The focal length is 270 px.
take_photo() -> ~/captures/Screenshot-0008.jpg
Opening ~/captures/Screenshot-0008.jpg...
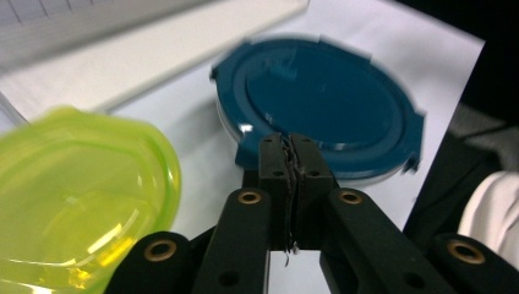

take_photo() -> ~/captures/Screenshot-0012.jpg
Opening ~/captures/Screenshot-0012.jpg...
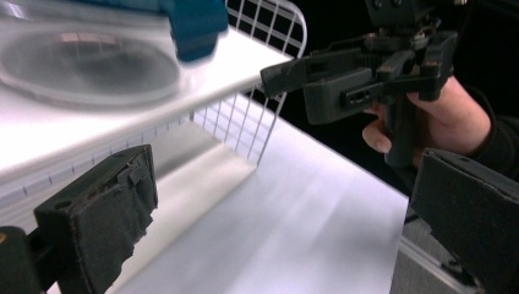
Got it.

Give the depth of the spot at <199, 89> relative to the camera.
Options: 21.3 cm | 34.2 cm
21.3 cm
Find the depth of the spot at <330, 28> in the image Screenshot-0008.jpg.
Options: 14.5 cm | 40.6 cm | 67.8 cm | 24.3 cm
40.6 cm
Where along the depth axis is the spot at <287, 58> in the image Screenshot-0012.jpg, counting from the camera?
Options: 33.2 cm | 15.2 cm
33.2 cm
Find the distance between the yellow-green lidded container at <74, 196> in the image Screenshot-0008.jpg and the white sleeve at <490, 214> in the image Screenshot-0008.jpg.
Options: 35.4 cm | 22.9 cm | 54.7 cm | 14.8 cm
35.4 cm
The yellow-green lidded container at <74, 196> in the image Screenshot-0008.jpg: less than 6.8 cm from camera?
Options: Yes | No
No
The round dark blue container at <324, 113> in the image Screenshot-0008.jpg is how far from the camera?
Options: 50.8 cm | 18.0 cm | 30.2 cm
18.0 cm
